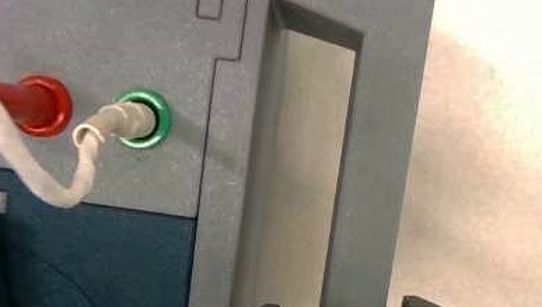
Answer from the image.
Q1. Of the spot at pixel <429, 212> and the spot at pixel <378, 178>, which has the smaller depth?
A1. The spot at pixel <378, 178>

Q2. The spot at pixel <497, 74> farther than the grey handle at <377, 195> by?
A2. Approximately 0.082 m

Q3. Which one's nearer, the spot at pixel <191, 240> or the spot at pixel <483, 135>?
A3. The spot at pixel <191, 240>

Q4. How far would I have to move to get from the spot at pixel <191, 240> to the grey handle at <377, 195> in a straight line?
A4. Approximately 0.044 m

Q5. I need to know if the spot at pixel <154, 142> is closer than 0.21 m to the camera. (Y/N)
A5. Y

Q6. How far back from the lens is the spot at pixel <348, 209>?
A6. Approximately 0.135 m

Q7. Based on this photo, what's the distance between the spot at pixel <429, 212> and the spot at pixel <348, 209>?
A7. Approximately 0.097 m

